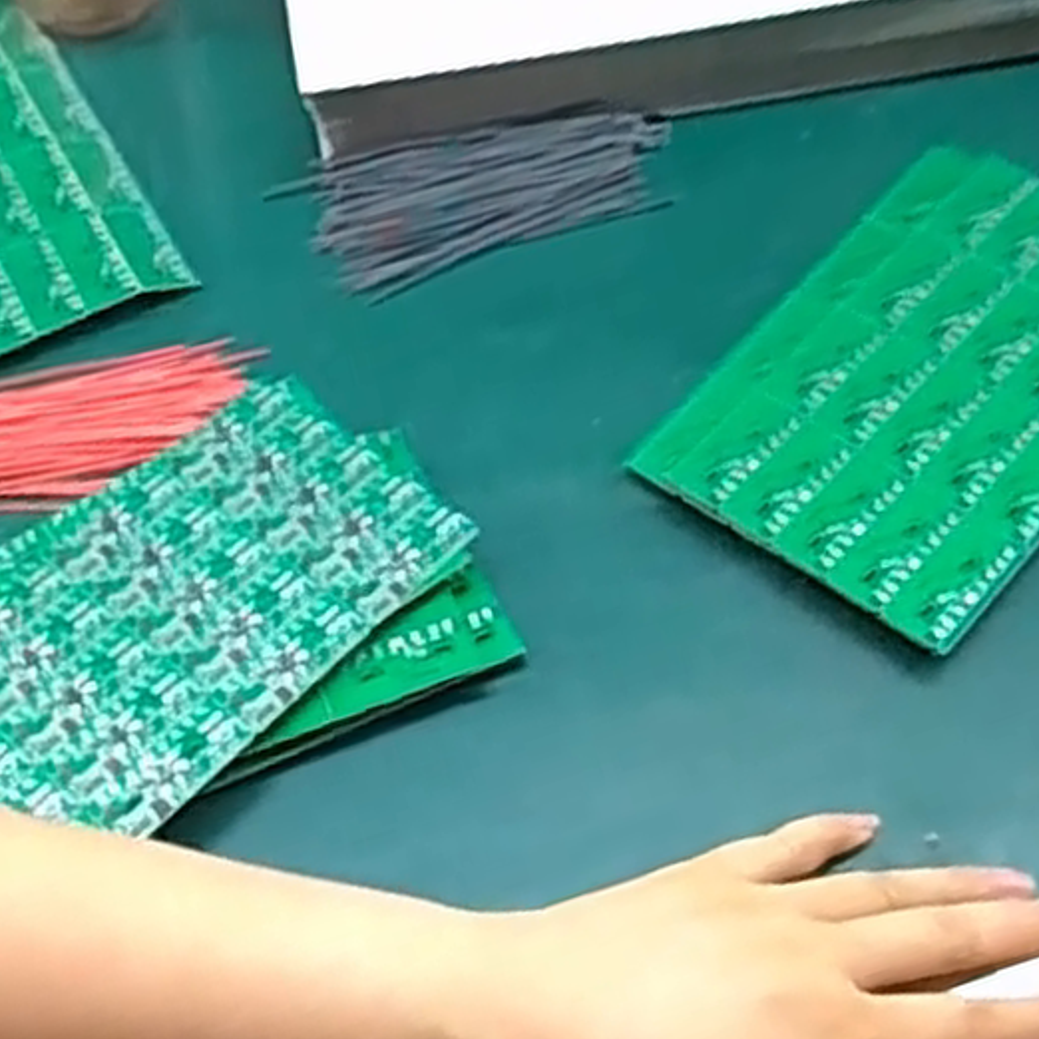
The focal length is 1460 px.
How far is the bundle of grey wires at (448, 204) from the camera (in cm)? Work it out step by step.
Endpoints: (275, 197), (662, 120)
Actual size: about 14.8 cm
Size in pixels = sqrt((662 - 275)^2 + (197 - 120)^2) = 395 px
Distance from the camera = focal length * actual size / size in pixels = 1460 * 14.8 / 395 = 54.7 cm
